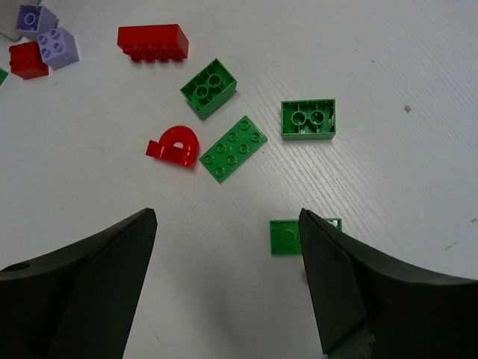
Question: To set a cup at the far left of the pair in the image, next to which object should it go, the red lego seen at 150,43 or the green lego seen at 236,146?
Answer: the red lego

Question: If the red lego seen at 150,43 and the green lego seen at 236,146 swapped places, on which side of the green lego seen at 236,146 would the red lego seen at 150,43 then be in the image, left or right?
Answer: right

